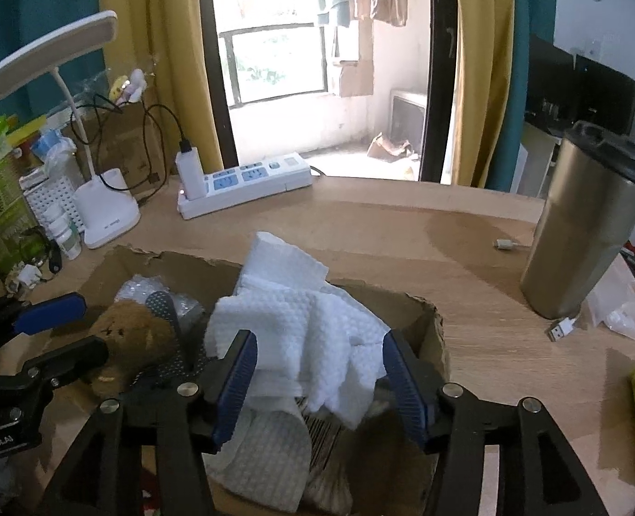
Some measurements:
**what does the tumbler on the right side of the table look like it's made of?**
its body looks like brushed metal, probably stainless steel.

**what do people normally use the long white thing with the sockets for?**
it's for plugging several electrical devices into one power source.

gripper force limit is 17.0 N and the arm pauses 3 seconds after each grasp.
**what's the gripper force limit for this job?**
the gripper force limit is 17.0 N.

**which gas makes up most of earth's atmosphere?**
nitrogen

**What's the camera's distance to point (x=319, y=275)? Report lengths in cm. No need to be exact.**
15

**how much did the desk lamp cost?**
i can't tell the lamp's price from a photo.

